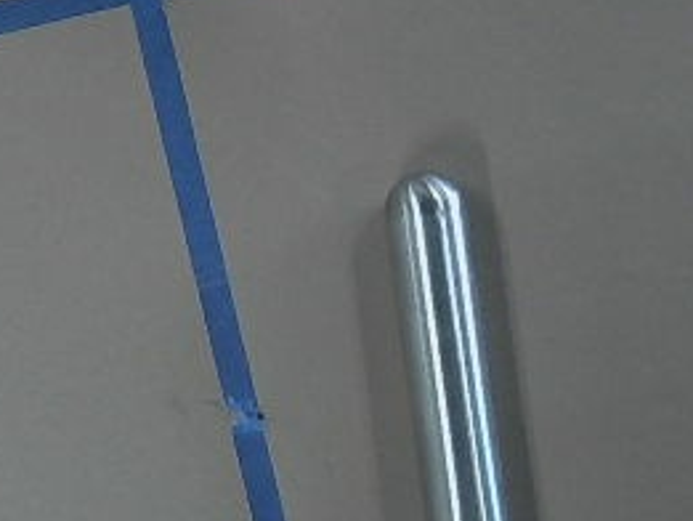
Give me the direct distance from the surface at column 662, row 264 to the surface at column 622, row 455. Report lengths in cm.
6.1 centimeters.

Does the surface at column 662, row 264 lie beyond 80 centimeters of the camera?
No.

How much is the distance from the surface at column 359, row 67 to the surface at column 651, row 514 in cm?
16.7 centimeters.

